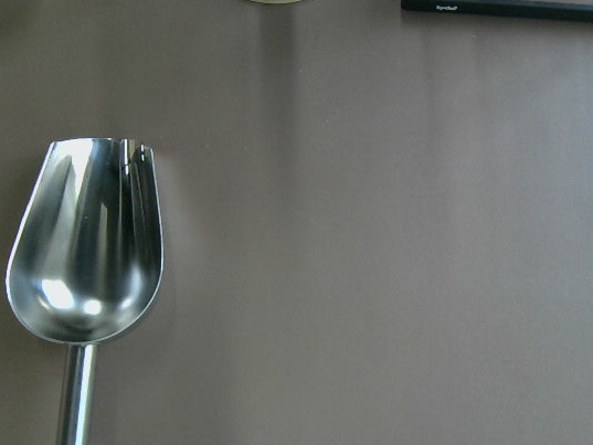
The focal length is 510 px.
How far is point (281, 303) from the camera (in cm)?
37.3
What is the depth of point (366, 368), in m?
0.374
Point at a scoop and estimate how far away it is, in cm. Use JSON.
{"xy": [85, 264], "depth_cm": 35.1}
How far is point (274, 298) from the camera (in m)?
0.373
